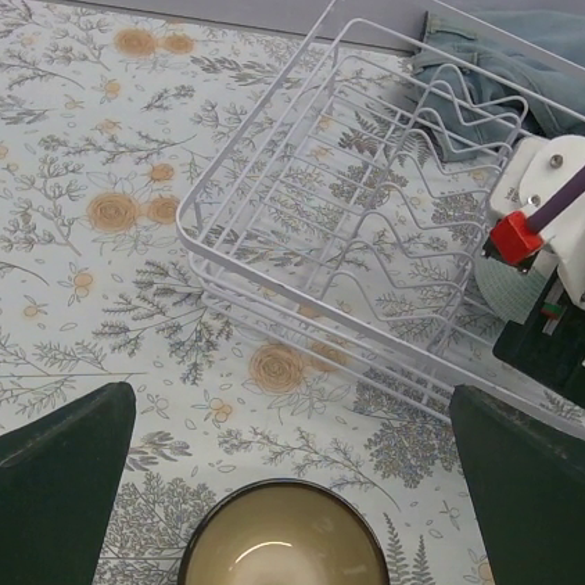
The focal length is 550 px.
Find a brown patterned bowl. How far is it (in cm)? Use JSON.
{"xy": [284, 570], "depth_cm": 33.8}
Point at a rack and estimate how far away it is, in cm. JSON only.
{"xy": [330, 233], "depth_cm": 45.7}
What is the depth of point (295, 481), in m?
0.305
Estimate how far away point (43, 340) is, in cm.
37.7
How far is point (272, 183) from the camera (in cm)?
47.1
